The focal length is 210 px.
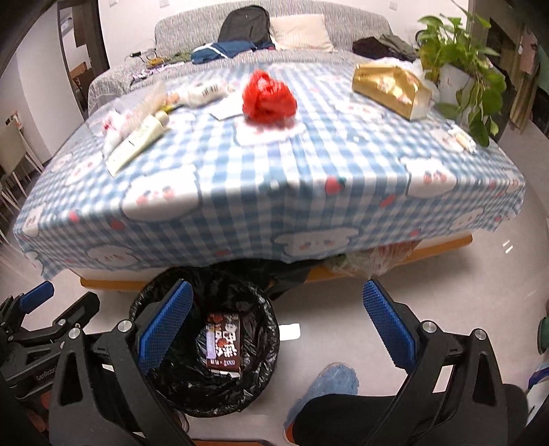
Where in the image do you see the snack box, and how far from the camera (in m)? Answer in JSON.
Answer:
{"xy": [222, 343], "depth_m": 0.461}

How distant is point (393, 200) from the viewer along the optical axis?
238 mm

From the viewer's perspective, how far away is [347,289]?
0.601 m

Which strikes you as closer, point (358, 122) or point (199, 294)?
point (358, 122)

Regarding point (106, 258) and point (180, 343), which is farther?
point (180, 343)

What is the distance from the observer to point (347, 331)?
1.726 feet

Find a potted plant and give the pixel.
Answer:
(460, 68)

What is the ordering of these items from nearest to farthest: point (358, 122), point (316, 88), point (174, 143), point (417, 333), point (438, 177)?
1. point (417, 333)
2. point (438, 177)
3. point (174, 143)
4. point (358, 122)
5. point (316, 88)

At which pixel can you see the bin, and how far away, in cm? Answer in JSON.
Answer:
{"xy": [144, 299], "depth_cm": 32.3}

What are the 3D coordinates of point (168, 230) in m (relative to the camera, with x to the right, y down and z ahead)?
(-0.135, 0.009, 0.231)

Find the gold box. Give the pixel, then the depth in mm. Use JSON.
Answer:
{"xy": [391, 89], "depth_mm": 308}

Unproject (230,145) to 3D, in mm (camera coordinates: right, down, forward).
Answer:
(-62, -97, 245)

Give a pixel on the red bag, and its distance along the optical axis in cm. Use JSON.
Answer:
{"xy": [269, 96], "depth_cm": 23.0}

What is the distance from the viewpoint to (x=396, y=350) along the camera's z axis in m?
0.066

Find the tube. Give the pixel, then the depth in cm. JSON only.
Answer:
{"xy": [137, 143], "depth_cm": 24.1}

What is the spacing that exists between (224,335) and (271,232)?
362mm

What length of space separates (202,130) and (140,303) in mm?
328

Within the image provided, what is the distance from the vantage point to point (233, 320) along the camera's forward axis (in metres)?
0.494

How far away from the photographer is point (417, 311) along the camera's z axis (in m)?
0.543

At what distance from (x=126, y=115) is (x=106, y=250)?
0.777 feet

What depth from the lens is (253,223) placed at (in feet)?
0.813

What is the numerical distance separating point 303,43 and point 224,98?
120.1 centimetres

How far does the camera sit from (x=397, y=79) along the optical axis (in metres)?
0.293
